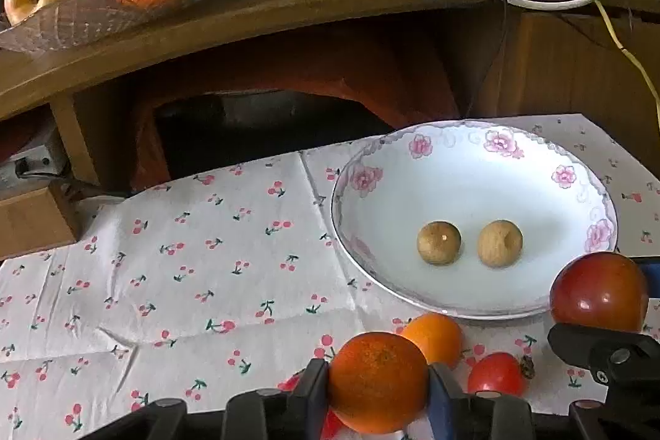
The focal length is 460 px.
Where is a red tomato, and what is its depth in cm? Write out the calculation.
Location: (496, 374)
Edge pixels: (470, 371), (525, 374)
Size in pixels = √((525 − 470)² + (374 − 371)²) = 55 px
Actual size ≈ 2.7 cm
Depth = focal length × actual size / size in pixels = 460 × 2.7 / 55 = 22.6 cm
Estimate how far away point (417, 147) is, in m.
0.340
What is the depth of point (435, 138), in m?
0.342
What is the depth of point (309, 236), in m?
0.315
